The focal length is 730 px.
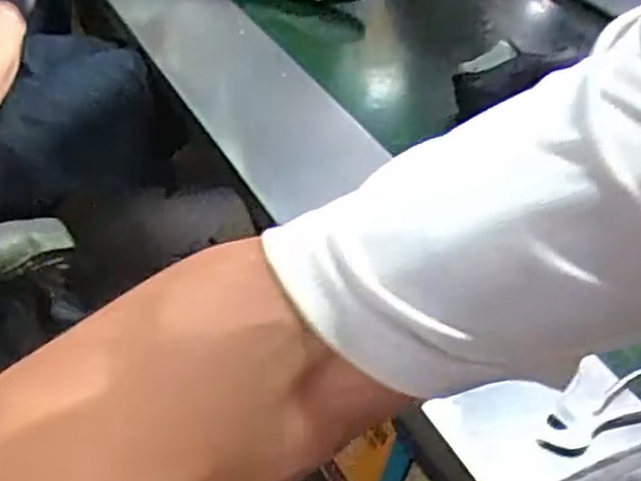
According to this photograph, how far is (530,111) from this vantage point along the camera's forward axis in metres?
0.241

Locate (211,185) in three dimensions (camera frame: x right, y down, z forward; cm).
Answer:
(-18.2, -9.1, 121.0)

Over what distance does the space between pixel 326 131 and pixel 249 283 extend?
0.816m

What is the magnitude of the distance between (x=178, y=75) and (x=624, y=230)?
1.240m

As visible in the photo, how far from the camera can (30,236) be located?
44.05 inches

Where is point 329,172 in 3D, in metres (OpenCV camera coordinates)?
(0.013, -0.098, 1.057)

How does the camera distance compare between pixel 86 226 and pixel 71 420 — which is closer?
pixel 71 420

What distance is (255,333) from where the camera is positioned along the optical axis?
223 mm

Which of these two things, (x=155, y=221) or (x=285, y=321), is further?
(x=155, y=221)

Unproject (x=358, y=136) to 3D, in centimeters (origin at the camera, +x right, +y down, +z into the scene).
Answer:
(5.3, -14.6, 102.7)

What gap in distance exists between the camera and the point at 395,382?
0.757 feet

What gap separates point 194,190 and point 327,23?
521 mm

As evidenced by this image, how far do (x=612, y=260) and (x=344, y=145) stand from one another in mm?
826

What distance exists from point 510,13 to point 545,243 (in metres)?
1.992

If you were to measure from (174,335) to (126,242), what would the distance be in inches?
40.61

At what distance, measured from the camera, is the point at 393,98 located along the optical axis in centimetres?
205.8

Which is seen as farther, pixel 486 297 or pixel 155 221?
pixel 155 221

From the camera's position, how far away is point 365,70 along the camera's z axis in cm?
185.8

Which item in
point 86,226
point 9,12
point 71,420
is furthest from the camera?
point 86,226

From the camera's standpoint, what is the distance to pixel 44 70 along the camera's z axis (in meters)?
1.029

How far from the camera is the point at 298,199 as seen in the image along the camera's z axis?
1073 mm

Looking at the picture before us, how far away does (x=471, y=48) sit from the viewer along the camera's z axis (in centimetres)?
206.1

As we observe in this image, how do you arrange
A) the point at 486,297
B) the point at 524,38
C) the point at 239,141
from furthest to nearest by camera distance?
the point at 524,38, the point at 239,141, the point at 486,297
